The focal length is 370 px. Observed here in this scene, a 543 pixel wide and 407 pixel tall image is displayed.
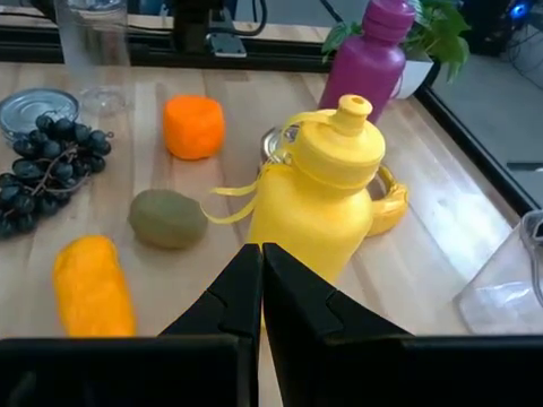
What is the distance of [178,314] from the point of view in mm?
296

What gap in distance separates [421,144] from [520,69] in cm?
327.7

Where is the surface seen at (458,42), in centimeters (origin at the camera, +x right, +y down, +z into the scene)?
(27.0, -23.5, 55.9)

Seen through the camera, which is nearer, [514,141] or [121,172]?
[121,172]

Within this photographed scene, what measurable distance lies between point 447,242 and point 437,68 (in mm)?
316

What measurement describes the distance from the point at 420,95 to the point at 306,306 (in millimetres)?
633

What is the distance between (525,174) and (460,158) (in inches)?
76.22

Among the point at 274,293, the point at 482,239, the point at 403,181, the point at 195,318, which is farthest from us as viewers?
the point at 403,181

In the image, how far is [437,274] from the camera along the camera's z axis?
385 millimetres

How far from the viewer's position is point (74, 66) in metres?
0.406

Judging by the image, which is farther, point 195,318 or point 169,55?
point 169,55

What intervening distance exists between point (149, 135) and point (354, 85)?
242mm

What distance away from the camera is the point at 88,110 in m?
0.442

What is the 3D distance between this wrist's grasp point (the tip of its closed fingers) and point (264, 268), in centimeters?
2.0

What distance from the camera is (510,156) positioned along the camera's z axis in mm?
2215

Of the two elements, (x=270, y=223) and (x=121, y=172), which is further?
(x=121, y=172)

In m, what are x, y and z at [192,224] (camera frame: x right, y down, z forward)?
(-0.069, 0.018, 0.317)

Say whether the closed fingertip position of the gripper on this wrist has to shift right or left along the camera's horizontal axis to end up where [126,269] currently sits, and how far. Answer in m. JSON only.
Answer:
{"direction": "left", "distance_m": 0.127}

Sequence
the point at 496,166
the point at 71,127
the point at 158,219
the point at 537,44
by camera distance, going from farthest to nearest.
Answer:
the point at 537,44, the point at 496,166, the point at 71,127, the point at 158,219

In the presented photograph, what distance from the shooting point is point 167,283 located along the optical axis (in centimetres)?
31.2

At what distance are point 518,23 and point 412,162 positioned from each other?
332.2 cm

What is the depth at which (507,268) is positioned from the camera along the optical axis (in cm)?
41.1

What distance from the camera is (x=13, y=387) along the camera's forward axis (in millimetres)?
32

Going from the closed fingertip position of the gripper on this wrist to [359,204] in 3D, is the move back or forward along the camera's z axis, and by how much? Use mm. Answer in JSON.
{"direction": "forward", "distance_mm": 113}

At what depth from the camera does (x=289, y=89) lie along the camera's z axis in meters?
0.571

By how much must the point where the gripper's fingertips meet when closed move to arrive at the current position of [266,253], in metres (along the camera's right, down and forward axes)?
(-0.001, -0.004, -0.012)

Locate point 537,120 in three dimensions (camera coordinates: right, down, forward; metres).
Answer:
(1.729, -0.544, 2.568)
